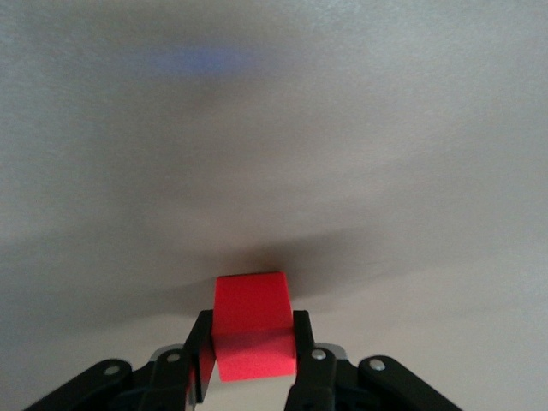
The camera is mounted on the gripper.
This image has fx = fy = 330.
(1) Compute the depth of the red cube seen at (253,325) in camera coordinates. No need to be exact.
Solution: 14 cm.
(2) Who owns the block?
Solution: Can't tell from the photo.
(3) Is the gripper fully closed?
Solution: No, it's partly open around something.
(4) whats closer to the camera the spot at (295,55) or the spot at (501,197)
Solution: The spot at (295,55).
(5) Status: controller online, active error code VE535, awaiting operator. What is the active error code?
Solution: VE535
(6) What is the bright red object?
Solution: It is a plain red block.
